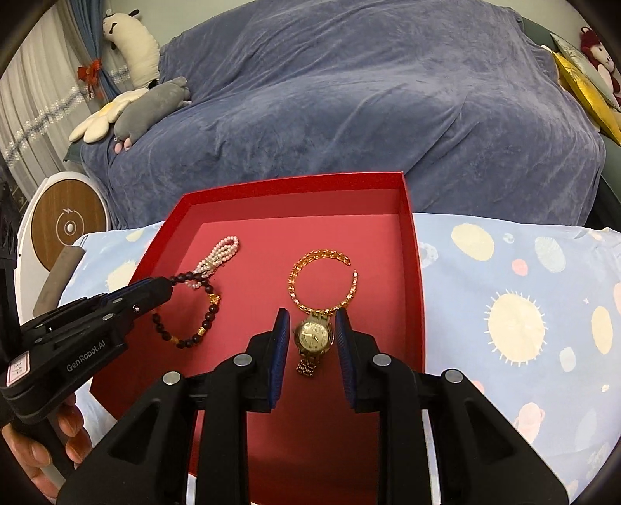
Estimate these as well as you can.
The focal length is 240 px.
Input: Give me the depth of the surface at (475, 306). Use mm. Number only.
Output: 152
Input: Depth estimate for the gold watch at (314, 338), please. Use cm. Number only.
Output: 12
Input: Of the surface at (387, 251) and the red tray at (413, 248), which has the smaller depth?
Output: red tray at (413, 248)
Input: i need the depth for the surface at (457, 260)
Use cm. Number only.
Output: 18
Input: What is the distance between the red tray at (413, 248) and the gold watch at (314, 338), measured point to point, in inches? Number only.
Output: 3
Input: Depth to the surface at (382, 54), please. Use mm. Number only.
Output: 621
